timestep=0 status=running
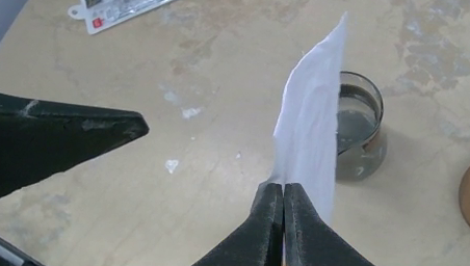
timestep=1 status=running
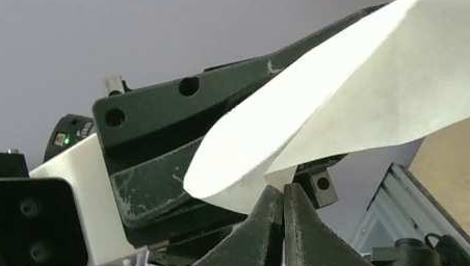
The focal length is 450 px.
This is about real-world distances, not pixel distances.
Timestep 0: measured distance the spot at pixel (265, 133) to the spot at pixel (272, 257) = 0.463 metres
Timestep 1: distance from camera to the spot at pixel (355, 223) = 0.794 metres
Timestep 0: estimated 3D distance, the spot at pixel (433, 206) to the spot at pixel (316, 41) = 0.245 metres
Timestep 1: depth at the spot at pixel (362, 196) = 0.774 metres
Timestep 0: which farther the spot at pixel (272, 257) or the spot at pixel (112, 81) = the spot at pixel (112, 81)
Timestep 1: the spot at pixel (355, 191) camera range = 0.770 metres
